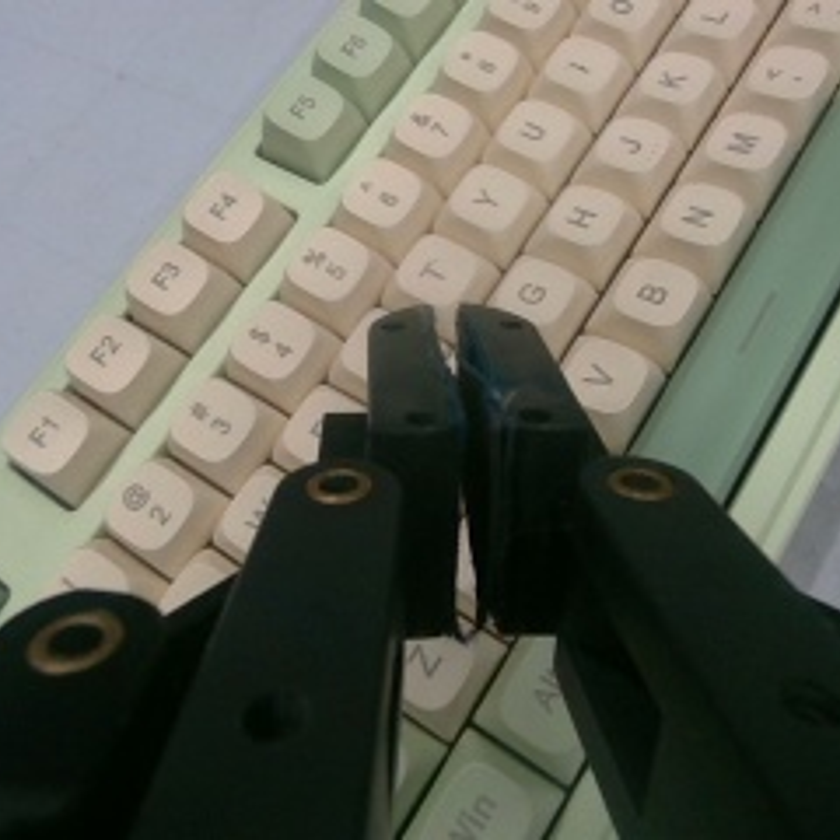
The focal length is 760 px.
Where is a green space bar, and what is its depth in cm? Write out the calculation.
Pixel: (729, 386)
Edges: (742, 260), (828, 307)
Apparent size = sqrt((828 - 742)**2 + (307 - 260)**2) = 98 px
Actual size ~ 1.7 cm
Distance = focal length * actual size / apparent size = 760 * 1.7 / 98 = 13.2 cm
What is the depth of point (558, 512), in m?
0.084
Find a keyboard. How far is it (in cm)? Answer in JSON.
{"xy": [666, 173], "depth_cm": 14.9}
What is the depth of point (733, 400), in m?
0.128
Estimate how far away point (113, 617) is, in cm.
6.3
